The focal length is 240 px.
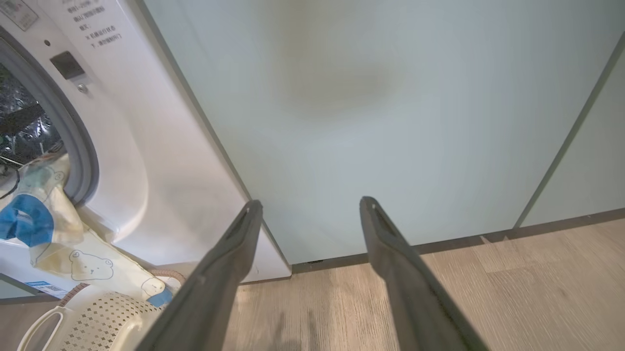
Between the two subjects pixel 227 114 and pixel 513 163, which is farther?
pixel 513 163

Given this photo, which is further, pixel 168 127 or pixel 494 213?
pixel 494 213

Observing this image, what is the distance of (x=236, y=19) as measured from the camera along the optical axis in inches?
7.29

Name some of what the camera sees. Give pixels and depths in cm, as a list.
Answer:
- pale-green cabinet door (366, 98): 23.8 cm
- garment (73, 254): 36.8 cm
- washing machine (161, 161): 27.6 cm

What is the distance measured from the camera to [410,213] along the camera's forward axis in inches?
14.85

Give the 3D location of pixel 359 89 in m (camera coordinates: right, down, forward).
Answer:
(0.047, -0.086, 0.232)

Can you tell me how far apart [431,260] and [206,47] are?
553mm

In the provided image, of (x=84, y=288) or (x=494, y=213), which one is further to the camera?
(x=84, y=288)

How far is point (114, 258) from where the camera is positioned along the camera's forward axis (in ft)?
1.321

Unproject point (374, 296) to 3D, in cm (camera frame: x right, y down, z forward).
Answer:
(12.6, 23.9, 47.6)

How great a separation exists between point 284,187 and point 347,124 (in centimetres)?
12.0

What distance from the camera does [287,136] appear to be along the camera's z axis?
26.4cm

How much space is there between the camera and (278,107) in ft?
0.787

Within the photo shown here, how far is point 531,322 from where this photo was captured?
0.390 m

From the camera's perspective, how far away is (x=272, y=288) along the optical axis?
526 mm

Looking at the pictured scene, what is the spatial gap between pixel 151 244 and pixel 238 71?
346mm

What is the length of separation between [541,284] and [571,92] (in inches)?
14.92

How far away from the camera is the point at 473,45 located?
8.21 inches
